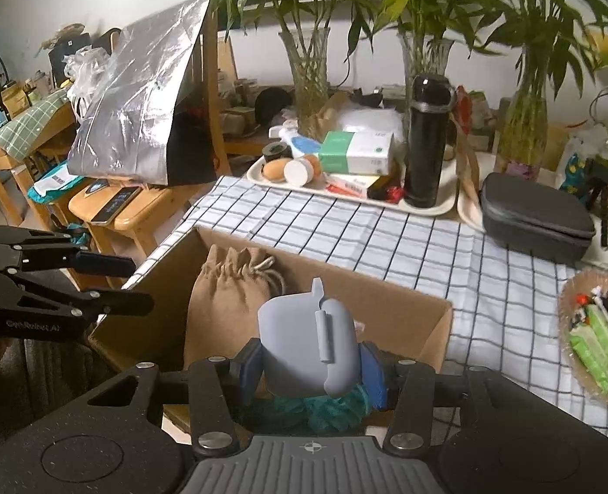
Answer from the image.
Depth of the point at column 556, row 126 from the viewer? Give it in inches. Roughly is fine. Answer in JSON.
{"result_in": 24}
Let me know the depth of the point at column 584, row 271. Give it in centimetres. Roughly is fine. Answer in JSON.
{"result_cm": 38}
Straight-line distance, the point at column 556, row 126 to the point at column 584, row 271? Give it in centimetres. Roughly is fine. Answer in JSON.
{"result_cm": 47}
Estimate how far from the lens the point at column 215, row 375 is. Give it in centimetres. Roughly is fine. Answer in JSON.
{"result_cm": 8}
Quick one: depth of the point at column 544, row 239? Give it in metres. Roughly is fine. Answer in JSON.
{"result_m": 0.41}
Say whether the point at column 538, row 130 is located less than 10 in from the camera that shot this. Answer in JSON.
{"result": false}
